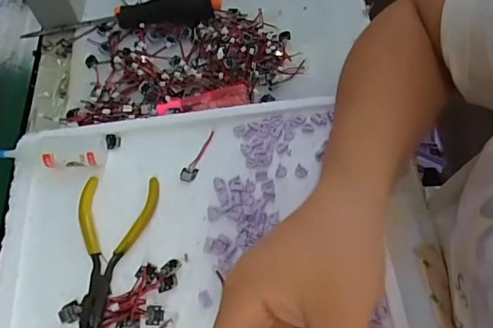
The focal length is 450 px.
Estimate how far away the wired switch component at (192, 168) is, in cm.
36.9
